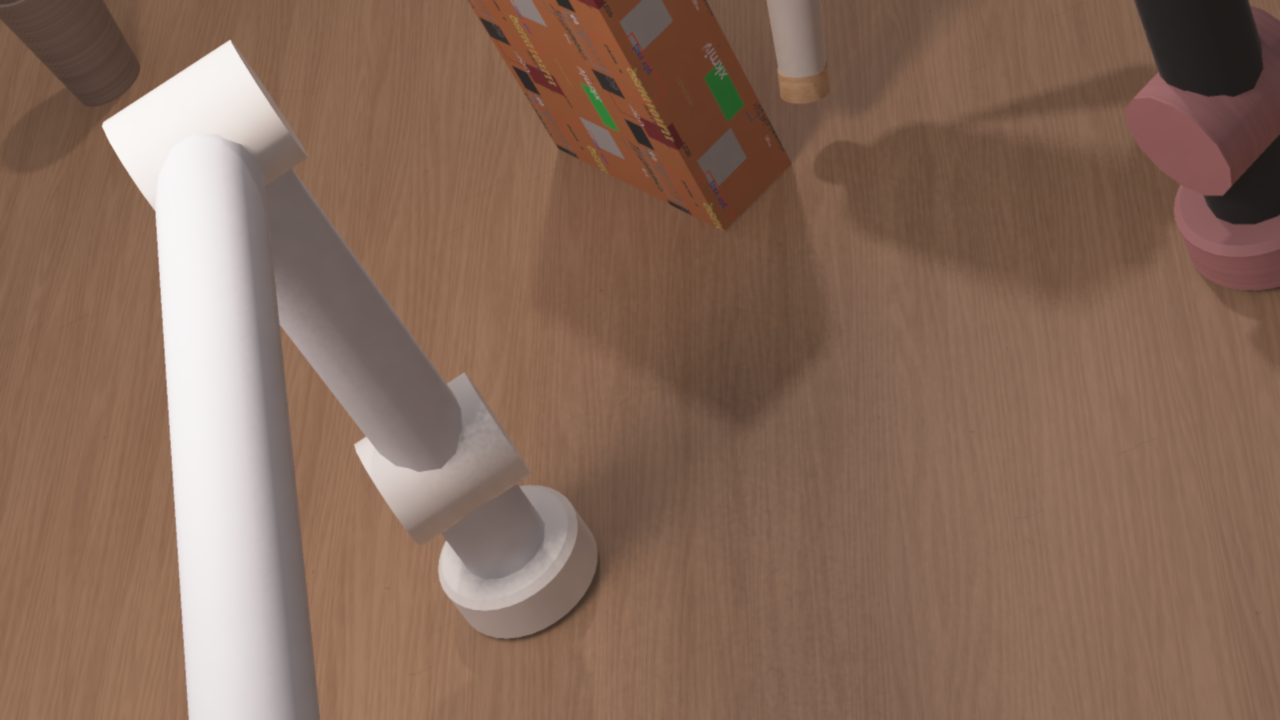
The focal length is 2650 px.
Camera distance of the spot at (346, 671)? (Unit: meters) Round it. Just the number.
1.5
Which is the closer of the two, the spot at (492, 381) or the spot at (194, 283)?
spot at (194, 283)
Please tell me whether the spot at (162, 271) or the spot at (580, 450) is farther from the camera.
spot at (580, 450)
